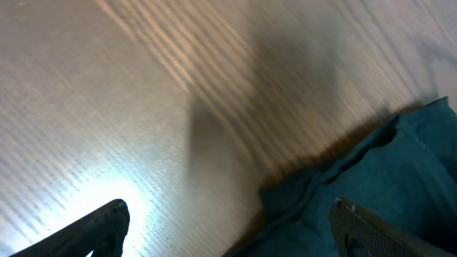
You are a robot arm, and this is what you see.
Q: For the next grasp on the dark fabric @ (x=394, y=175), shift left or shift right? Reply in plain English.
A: Aligning the TCP with the dark fabric @ (x=394, y=175) requires a shift to the right.
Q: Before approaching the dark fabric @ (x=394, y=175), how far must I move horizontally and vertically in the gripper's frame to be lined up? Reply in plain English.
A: Aligning the claw with the dark fabric @ (x=394, y=175) in the end effector's frame takes 17.5 cm right and 8.0 cm down.
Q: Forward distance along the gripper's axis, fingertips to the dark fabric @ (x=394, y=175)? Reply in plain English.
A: Along the gripper's pointing direction, the dark fabric @ (x=394, y=175) lies ahead of the fingertips by 12.8 cm.
